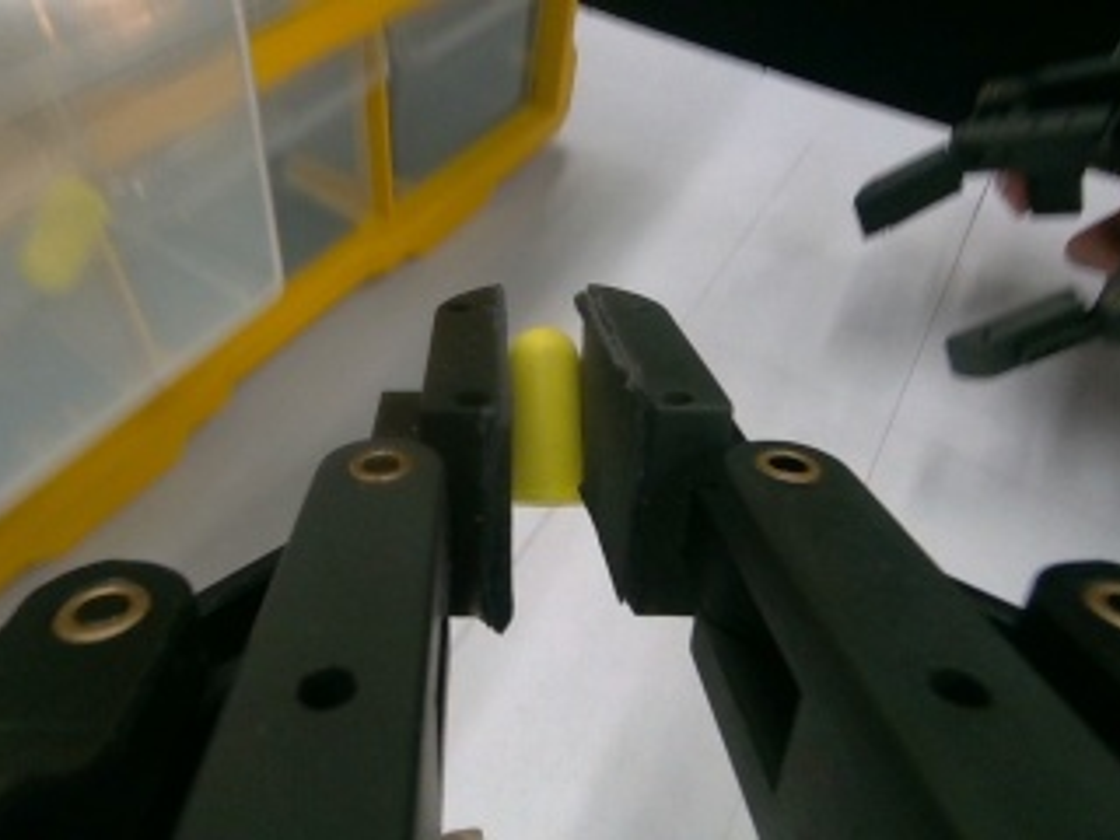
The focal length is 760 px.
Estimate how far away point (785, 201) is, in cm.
39.5
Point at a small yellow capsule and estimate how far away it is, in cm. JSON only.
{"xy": [547, 411], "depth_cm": 9.7}
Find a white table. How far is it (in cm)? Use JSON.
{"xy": [803, 211], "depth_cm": 39.1}
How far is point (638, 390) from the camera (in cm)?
8.4
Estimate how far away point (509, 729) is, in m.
0.22
